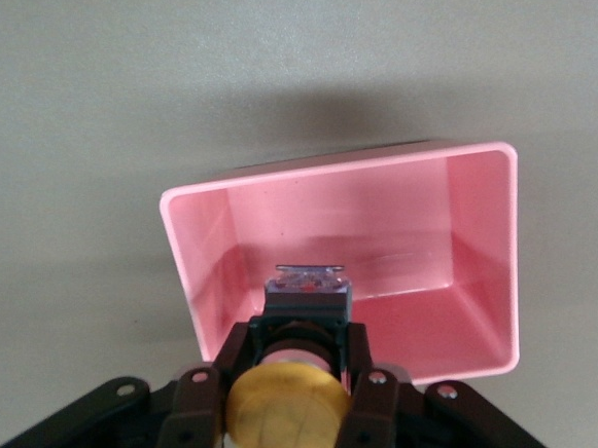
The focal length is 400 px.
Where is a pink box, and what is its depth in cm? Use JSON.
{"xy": [418, 217], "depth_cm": 23.9}
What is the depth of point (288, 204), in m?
0.23
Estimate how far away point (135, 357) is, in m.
0.27
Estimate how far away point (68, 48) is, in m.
0.21
